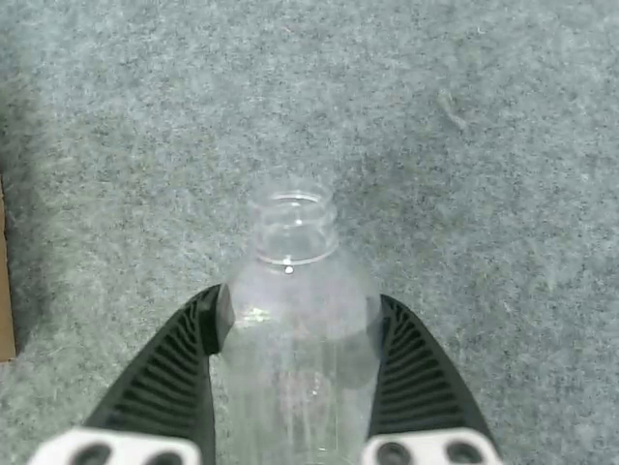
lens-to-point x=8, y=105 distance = 265 millimetres
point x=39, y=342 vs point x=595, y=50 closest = Point x=39, y=342
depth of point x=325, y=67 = 270 millimetres
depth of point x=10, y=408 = 224 millimetres
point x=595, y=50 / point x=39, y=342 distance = 369 millimetres
